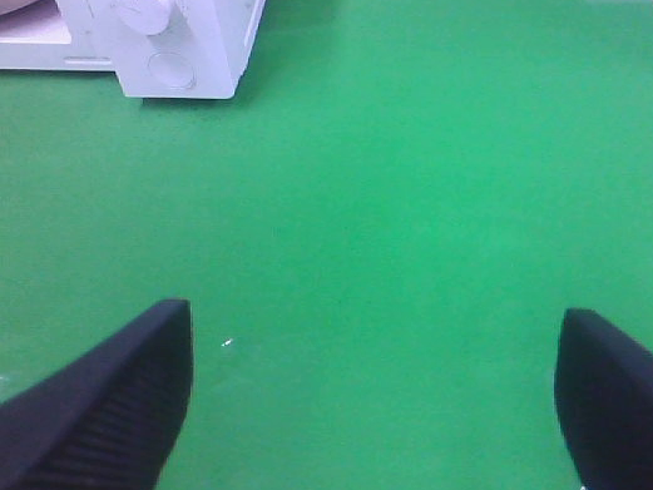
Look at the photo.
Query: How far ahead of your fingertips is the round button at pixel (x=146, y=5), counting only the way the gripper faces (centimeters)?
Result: 36.6 centimeters.
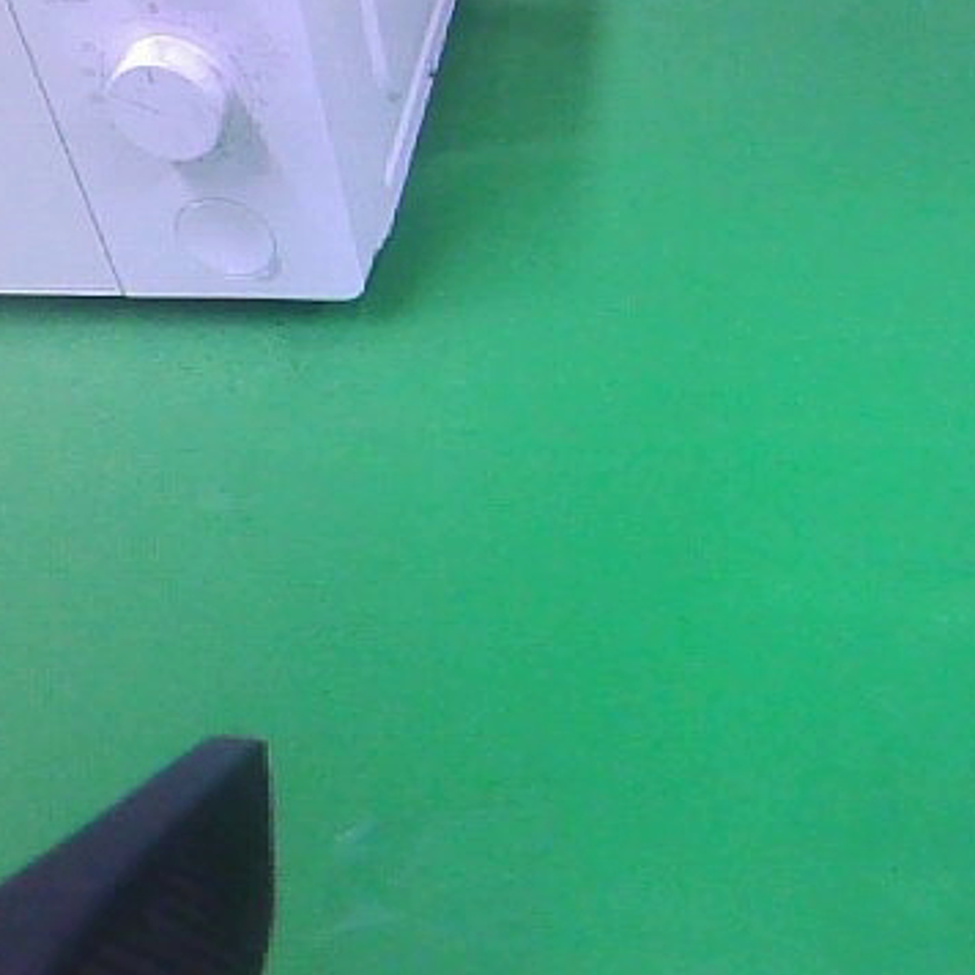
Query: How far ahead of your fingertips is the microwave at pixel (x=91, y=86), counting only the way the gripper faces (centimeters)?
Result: 38.5 centimeters.
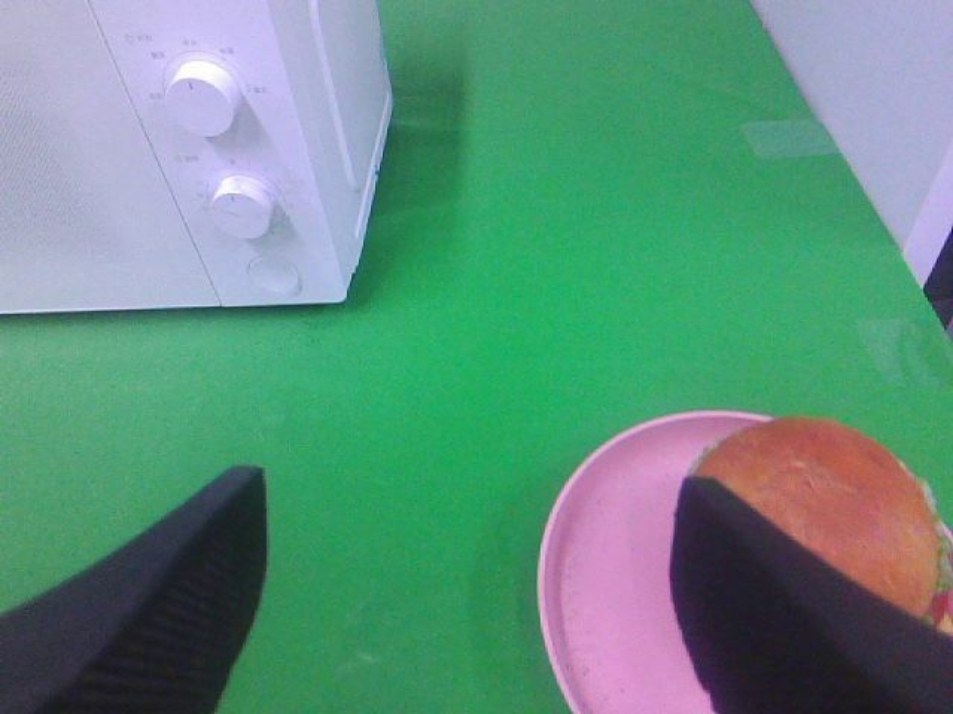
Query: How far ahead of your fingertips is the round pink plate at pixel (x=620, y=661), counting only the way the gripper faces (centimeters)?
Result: 17.6 centimeters.
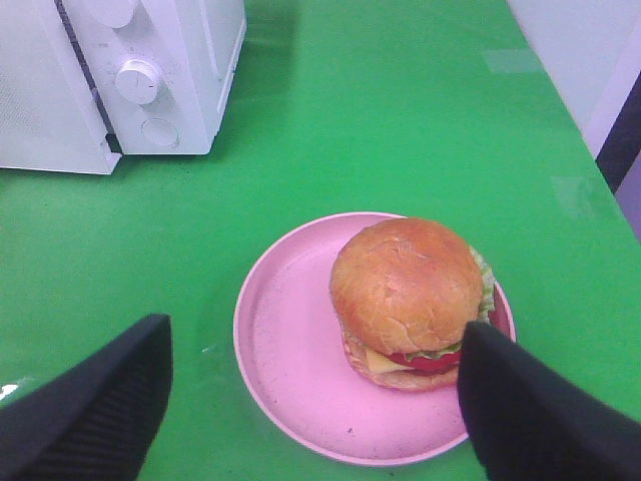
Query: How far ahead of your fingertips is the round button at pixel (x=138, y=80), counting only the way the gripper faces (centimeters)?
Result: 36.6 centimeters.
